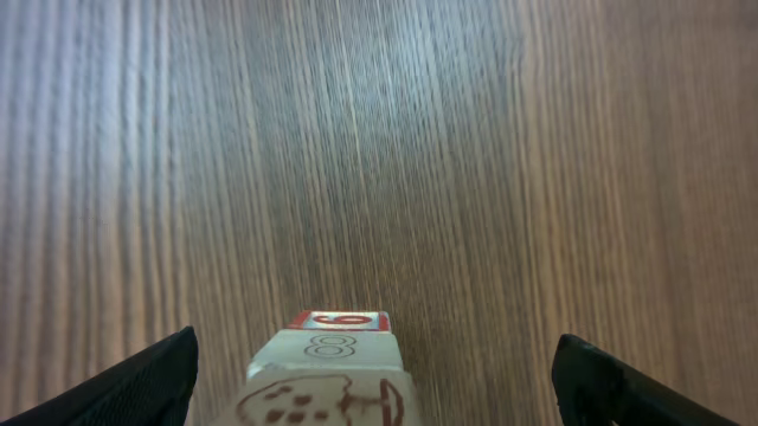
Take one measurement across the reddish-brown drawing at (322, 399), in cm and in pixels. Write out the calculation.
Real size: about 2.5 cm
Endpoints: (241, 399), (402, 399)
Apparent size = 402 - 241 = 161 px
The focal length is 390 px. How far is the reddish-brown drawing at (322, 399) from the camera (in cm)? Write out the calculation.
Distance = focal length * real size / apparent size = 390 * 2.5 / 161 = 6.1 cm
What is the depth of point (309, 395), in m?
0.060
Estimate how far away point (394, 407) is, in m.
0.058
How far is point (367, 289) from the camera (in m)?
0.134
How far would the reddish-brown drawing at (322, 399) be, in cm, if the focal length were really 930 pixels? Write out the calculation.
Distance = focal length * real size / apparent size = 930 * 2.5 / 161 = 14.4 cm
